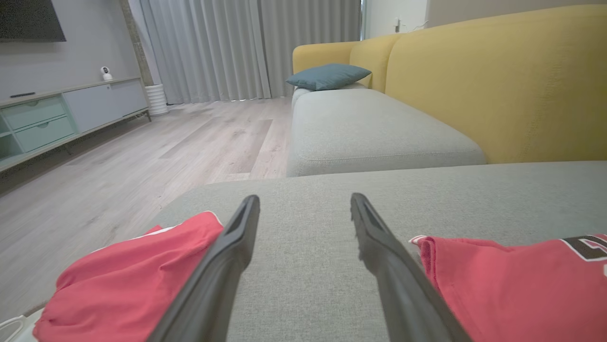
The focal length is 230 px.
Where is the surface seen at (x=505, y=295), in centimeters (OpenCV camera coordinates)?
(15.8, 9.0, 17.4)

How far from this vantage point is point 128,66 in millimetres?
2746

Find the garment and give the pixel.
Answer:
[502,290]

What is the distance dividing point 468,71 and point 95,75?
319.9cm

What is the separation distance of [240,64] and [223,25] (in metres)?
0.529

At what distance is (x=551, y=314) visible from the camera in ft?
0.505

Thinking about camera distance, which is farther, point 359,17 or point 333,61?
point 359,17

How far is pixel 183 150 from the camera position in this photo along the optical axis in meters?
1.730

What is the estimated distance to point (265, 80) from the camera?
3.496 m

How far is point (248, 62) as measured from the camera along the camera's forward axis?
11.135ft

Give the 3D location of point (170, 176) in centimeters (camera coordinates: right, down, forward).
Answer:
(-78.1, -2.7, 134.7)

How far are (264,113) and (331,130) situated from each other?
7.001 ft

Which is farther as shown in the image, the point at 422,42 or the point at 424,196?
the point at 422,42

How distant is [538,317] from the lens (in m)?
0.155

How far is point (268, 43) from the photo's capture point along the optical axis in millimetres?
3313

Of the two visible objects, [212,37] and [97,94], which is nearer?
[97,94]

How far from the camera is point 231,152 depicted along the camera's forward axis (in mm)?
1635

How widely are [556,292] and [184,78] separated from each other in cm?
422.5
